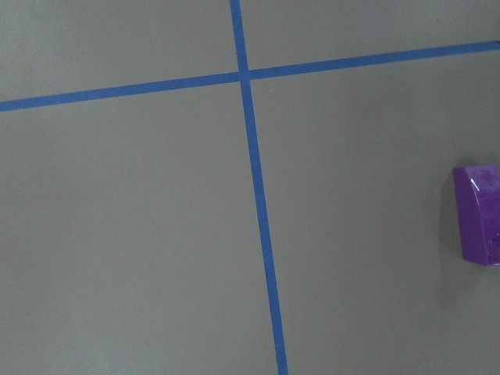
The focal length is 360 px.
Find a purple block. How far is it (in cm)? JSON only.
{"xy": [478, 225], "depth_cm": 34.2}
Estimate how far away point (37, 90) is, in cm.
36.5
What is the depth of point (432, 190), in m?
0.37
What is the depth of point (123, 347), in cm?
36.5
